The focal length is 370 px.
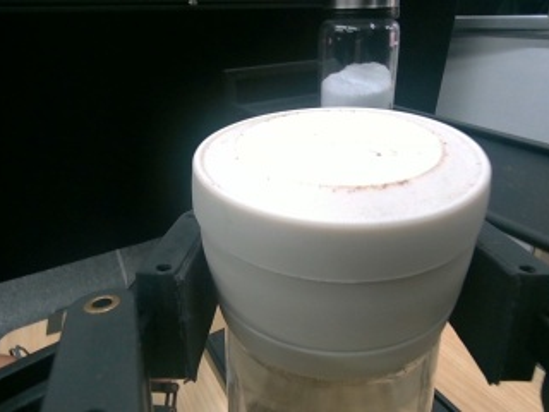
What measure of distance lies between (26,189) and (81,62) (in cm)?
42.5

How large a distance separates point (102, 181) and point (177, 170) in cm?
25.2

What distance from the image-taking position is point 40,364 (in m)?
0.07

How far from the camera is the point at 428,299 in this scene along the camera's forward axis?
6.6 centimetres

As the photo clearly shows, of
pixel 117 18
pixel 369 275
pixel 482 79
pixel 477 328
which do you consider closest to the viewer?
pixel 369 275

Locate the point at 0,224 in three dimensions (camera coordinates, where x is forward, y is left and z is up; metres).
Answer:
(1.184, 0.841, -0.056)

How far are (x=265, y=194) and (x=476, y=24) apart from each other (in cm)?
165.1

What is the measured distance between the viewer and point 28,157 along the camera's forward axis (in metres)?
1.15

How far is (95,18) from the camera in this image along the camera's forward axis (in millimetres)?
1078

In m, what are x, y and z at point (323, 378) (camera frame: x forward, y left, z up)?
(0.072, -0.010, -0.033)

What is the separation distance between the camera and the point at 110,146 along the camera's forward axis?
124.3cm

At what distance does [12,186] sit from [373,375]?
53.39 inches

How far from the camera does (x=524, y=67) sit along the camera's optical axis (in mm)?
1265

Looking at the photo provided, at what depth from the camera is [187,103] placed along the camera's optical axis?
1.30 meters

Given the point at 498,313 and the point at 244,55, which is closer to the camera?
the point at 498,313

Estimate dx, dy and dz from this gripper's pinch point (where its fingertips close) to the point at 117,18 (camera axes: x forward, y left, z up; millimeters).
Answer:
(990, 470, 554)

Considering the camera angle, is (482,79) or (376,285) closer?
(376,285)

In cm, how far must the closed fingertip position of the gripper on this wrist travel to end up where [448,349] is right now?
40.6

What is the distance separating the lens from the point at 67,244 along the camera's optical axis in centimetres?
130.3

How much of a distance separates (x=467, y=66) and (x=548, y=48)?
0.30 metres

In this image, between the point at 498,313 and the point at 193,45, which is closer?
the point at 498,313

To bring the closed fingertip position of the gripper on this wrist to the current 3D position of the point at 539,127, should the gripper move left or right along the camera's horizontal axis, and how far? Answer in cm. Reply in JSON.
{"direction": "right", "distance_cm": 92.2}

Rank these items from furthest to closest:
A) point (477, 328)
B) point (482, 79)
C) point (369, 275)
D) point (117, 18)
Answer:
point (482, 79)
point (117, 18)
point (477, 328)
point (369, 275)

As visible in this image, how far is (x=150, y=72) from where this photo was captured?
1202 mm

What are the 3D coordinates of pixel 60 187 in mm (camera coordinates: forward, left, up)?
(1225, 683, 58)

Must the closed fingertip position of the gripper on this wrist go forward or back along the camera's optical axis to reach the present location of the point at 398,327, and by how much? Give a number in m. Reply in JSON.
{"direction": "back", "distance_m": 0.045}

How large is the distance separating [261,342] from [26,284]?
152.5 cm
